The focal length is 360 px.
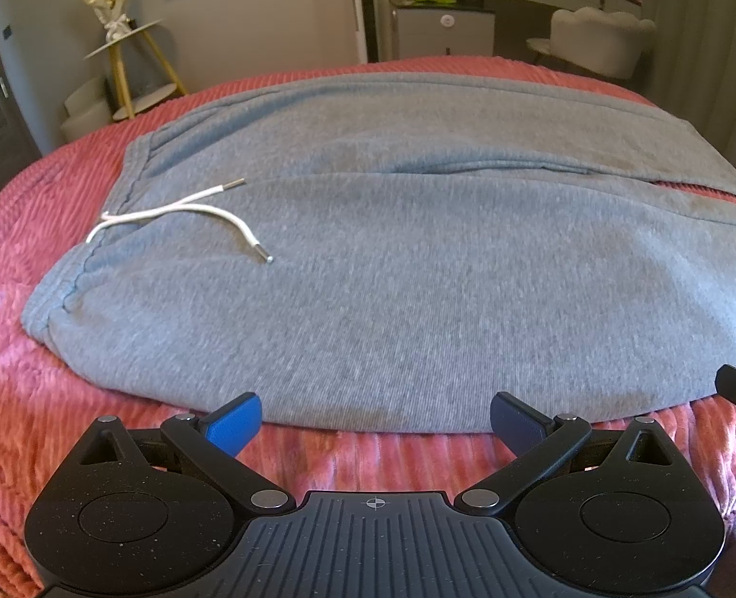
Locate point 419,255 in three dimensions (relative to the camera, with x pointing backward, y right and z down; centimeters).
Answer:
(-26.9, 3.9, -3.3)

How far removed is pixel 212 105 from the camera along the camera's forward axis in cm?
45.2

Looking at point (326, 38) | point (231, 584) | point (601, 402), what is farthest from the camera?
point (326, 38)

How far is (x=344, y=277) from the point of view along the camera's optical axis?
0.26 metres

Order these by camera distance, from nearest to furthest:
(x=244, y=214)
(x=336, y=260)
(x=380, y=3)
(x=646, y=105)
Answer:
(x=336, y=260) < (x=244, y=214) < (x=646, y=105) < (x=380, y=3)

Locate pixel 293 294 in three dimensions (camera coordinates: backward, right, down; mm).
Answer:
(-258, -54, -3)

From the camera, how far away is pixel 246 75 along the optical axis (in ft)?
5.16

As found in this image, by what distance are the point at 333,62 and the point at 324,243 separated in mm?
1733

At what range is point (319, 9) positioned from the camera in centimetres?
132.8

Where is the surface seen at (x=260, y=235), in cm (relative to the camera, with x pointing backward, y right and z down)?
(-29.9, -9.3, -5.6)

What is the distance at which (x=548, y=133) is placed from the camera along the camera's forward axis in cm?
37.3

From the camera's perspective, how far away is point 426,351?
0.733 ft

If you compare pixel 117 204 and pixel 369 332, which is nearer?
pixel 369 332

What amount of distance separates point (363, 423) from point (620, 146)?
478mm

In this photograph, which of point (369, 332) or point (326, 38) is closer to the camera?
point (369, 332)

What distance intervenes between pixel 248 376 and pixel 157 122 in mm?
532

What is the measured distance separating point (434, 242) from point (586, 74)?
4.790 ft

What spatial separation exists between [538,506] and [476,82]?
57.2 cm

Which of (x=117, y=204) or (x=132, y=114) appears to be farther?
(x=132, y=114)

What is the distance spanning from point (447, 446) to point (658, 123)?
0.67m

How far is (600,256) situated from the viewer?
10.12 inches

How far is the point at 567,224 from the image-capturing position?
278 mm

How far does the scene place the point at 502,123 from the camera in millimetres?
386
